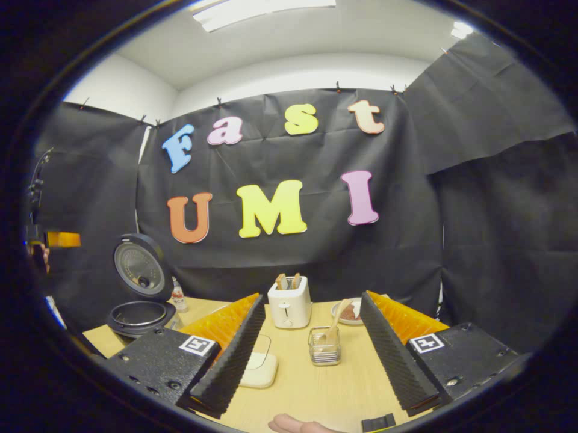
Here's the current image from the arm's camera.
1800mm: is the point at (206, 287) farther than that from the camera? Answer yes or no.
=> No
400mm: is the point at (412, 222) farther than that from the camera? Answer yes or no.
=> Yes
300mm: is the point at (207, 311) farther than that from the camera? Answer yes or no.
=> Yes
700mm: is the point at (252, 285) farther than that from the camera? Answer yes or no.
=> Yes
500mm: is the point at (212, 205) farther than that from the camera? Answer yes or no.
=> Yes
2000mm: is the point at (353, 175) farther than that from the camera? Answer yes or no.
=> No
